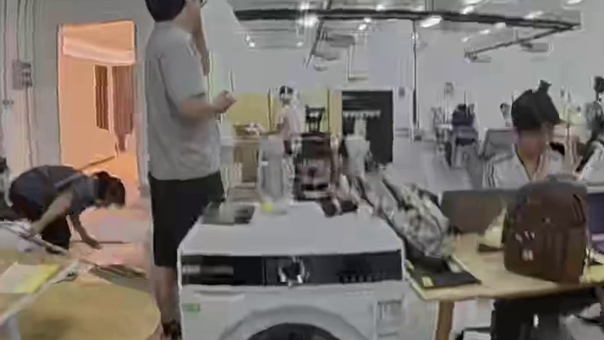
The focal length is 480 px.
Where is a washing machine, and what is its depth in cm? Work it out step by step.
Position in the image: (293, 290)
Endpoints: (181, 311), (408, 293)
Span in the image = sqrt((408 - 181)^2 + (311 - 293)^2) = 228 px
Real span ≈ 59.2 cm
Distance from the camera = focal length * real span / span in the image = 480 * 59.2 / 228 = 124.6 cm
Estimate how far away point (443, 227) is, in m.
1.417
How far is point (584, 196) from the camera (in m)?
1.146
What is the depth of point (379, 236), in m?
1.304
